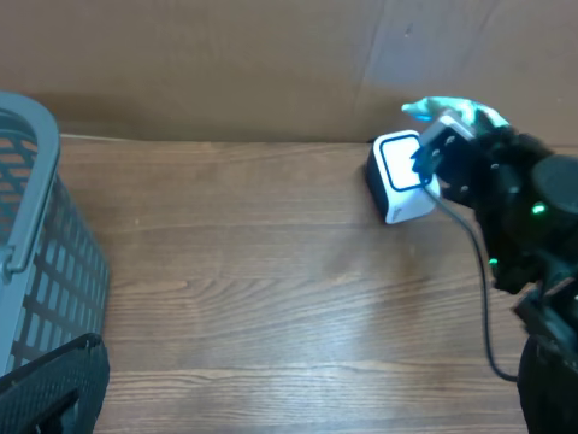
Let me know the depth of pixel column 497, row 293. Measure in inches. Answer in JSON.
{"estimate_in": 23.0}

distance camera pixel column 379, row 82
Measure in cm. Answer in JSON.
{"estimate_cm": 59.4}

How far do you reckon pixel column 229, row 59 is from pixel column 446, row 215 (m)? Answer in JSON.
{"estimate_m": 0.422}

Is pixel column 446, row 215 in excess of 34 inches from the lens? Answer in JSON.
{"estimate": false}

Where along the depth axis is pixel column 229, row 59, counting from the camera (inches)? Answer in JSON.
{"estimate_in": 22.1}

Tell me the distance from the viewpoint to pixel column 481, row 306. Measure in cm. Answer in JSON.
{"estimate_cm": 57.4}

